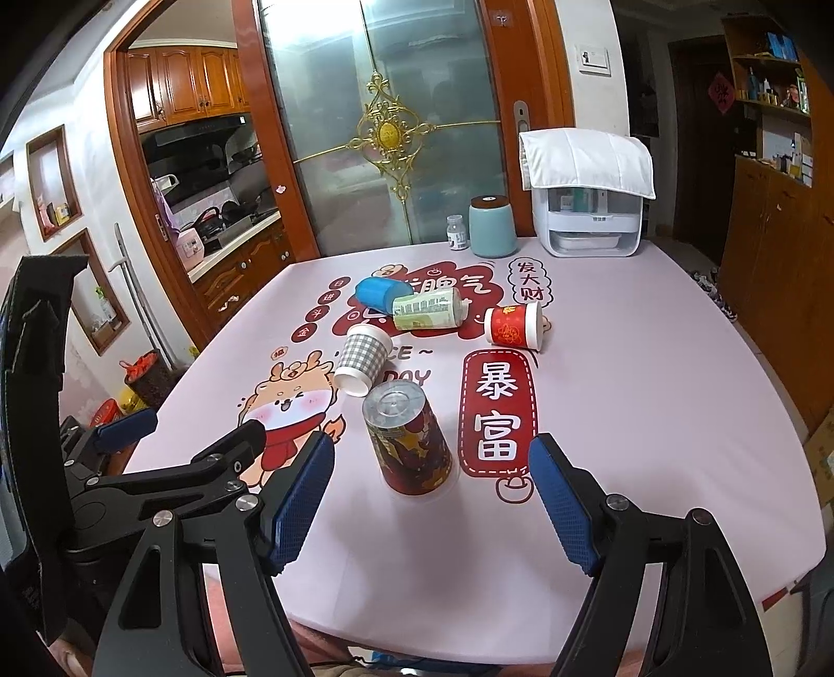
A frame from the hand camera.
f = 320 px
Operator: Is the small red-and-white cup near 511,325's pixel column index in the image lower than the grey checked paper cup near 366,349's?
A. yes
B. no
Robot: B
Operator: Sorting objects by depth in ascending order, with depth measured from the camera, which comes last, the grey checked paper cup near 366,349 or the teal canister?
A. the teal canister
B. the grey checked paper cup
Robot: A
Operator: With focus locked on the grey checked paper cup near 366,349, does the teal canister sit behind the focus or in front of the focus?
A. in front of the focus
B. behind the focus
Robot: B
Operator: From the viewpoint of someone looking back toward the camera, is the teal canister left of the grey checked paper cup near 366,349?
A. no
B. yes
Robot: B
